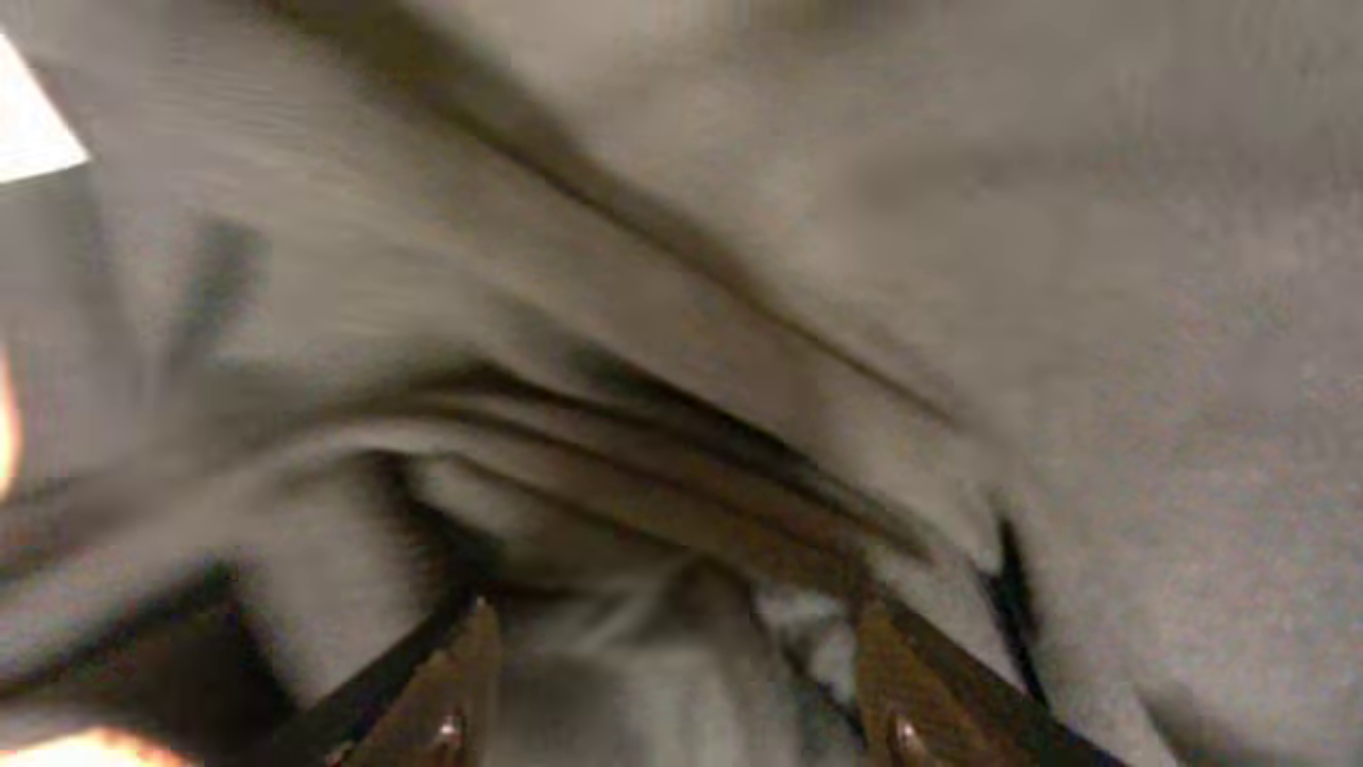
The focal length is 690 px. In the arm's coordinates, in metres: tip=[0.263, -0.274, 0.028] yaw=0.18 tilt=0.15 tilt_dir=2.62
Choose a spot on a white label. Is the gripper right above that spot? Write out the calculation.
White label: pixel (39, 148)
Spot straight below the gripper: (700, 486)
Offset right in the picture: about -0.123 m
Offset up in the picture: about 0.063 m
Picture right, in the arm's axes = (cos(yaw), sin(yaw)) = (cos(0.18), sin(0.18)) = (0.984, 0.179)
Picture up, in the arm's axes = (-sin(yaw), cos(yaw)) = (-0.179, 0.984)
Move = offset right * picture right + offset up * picture up = -0.123 * (0.984, 0.179) + 0.063 * (-0.179, 0.984) = (-0.132, 0.040) m
New position = tip + move = (0.263, -0.274) + (-0.132, 0.040) = (0.131, -0.234) m
Length of the move = sqrt((-0.132)^2 + 0.040^2) = 0.138 m
Lined up (within 0.02 m)? 0.138 >= 0.02, so no
